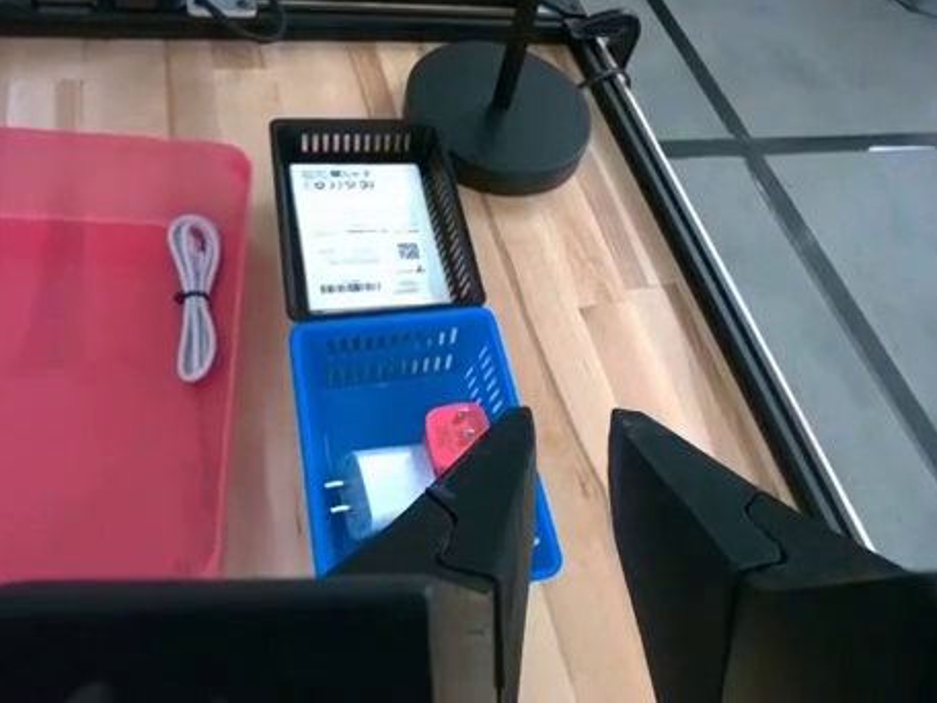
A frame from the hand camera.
<question>If a marble started at the pink bin seen at (x=46, y=445) and rolled straight toward the right edge of the photo, would it cross the photo's centre line?</question>
<answer>yes</answer>
<question>Splitting the image down the middle, would the right piece hold more or less of the pink bin seen at (x=46, y=445) than the left piece?</question>
<answer>less</answer>
